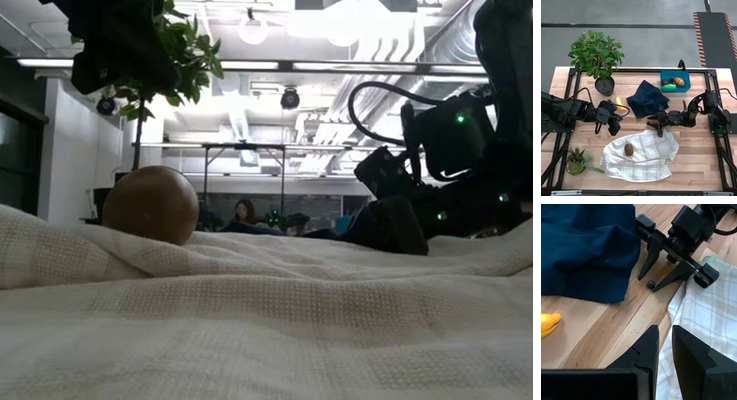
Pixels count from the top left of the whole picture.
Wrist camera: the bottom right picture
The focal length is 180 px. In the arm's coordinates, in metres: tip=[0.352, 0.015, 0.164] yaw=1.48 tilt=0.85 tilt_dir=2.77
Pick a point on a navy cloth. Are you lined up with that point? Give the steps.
Navy cloth: pixel (580, 248)
Where the gripper would land if it went straight down: (623, 366)
Gap right in the image: about -0.086 m
Gap up in the image: about 0.167 m
Image right, in the arm's axes = (cos(yaw), sin(yaw)) = (cos(1.48), sin(1.48)) = (0.091, 0.996)
Image up, in the arm's axes = (-sin(yaw), cos(yaw)) = (-0.996, 0.091)
Move = gap right * image right + gap up * image up = -0.086 * (0.091, 0.996) + 0.167 * (-0.996, 0.091) = (-0.174, -0.070) m
Goal = tip + move = (0.352, 0.015) + (-0.174, -0.070) = (0.178, -0.055) m
Length of the move = sqrt((-0.174)^2 + (-0.070)^2) = 0.188 m
Lined up (within 0.02 m)? 0.188 >= 0.02, so no
